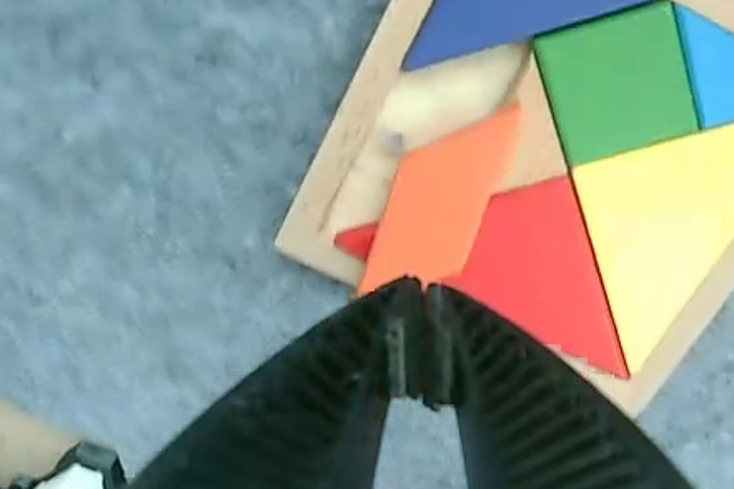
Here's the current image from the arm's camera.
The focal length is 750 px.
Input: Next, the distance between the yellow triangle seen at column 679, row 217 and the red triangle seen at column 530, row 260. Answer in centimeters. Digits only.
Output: 4.3
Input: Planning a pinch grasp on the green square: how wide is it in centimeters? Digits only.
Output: 3.5
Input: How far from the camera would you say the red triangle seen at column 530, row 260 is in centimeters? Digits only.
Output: 20.9
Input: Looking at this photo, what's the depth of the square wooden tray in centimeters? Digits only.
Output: 20.2
